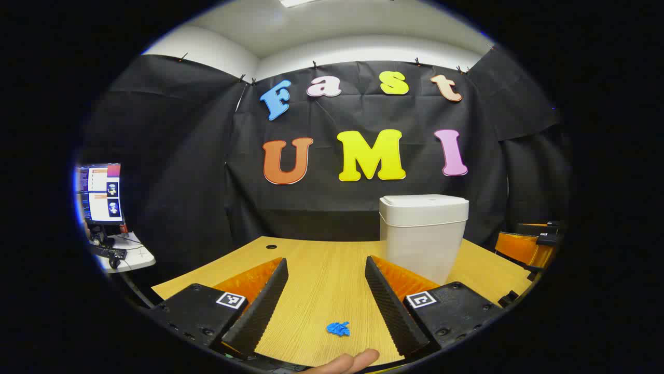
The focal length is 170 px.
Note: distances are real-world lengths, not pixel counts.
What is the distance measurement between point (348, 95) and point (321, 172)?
54.4 cm

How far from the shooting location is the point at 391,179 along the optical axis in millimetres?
769

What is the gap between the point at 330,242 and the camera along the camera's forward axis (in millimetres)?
759

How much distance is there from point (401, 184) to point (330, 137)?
0.45m

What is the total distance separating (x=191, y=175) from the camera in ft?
1.97

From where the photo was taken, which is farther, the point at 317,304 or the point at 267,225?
the point at 267,225

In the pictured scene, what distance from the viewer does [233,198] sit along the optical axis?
2.671 feet

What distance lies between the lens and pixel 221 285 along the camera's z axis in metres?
0.08

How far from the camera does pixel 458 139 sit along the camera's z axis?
26.61 inches

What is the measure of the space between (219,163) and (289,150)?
413mm

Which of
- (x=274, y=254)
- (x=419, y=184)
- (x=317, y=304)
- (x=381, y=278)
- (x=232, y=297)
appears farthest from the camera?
(x=419, y=184)

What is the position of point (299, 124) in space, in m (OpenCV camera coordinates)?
(-0.173, -0.423, 0.830)

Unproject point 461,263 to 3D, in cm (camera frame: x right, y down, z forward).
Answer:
(44.9, 27.7, 38.2)

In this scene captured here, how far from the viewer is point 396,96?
75.1cm

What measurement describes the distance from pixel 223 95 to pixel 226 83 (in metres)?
0.12

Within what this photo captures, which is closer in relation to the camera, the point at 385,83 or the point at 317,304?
the point at 317,304

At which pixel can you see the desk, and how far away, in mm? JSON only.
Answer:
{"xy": [321, 259], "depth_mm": 569}

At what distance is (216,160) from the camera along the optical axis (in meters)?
0.74
